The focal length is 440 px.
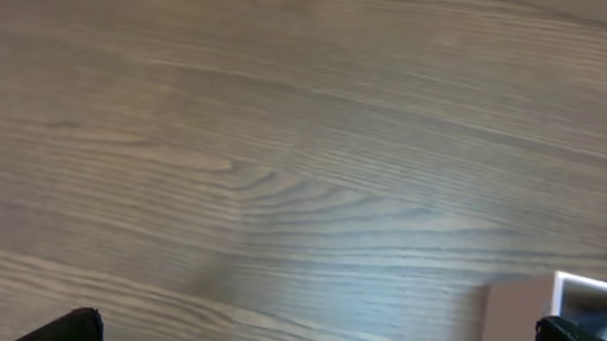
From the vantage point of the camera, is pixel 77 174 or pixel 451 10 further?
pixel 451 10

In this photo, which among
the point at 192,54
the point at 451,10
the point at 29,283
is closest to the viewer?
the point at 29,283

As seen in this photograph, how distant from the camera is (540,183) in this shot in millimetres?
408

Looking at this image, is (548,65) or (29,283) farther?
(548,65)

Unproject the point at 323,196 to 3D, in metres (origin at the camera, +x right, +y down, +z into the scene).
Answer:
(0.018, 0.023, 0.396)

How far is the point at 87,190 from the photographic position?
1.277 feet

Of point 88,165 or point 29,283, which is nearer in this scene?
point 29,283

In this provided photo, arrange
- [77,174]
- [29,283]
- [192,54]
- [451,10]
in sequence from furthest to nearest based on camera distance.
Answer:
[451,10]
[192,54]
[77,174]
[29,283]

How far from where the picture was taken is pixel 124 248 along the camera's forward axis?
37.5 centimetres

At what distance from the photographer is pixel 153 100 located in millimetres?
419

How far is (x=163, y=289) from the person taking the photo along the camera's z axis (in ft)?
1.20

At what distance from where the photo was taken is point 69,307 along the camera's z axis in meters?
0.36

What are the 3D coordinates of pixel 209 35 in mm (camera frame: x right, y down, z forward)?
(-94, -135, 444)

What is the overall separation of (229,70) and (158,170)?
119 mm

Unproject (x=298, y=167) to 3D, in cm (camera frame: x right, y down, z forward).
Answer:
(-0.4, -0.2, 40.4)

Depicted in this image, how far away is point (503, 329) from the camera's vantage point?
319 mm

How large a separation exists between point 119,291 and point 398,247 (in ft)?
0.78

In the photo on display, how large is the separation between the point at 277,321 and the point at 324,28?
0.947ft

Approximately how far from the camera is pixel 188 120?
41.4 centimetres

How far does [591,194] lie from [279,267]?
30.4 cm

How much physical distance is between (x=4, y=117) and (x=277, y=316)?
305 mm

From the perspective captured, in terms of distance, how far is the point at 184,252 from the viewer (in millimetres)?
376

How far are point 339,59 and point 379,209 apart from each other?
0.16 meters
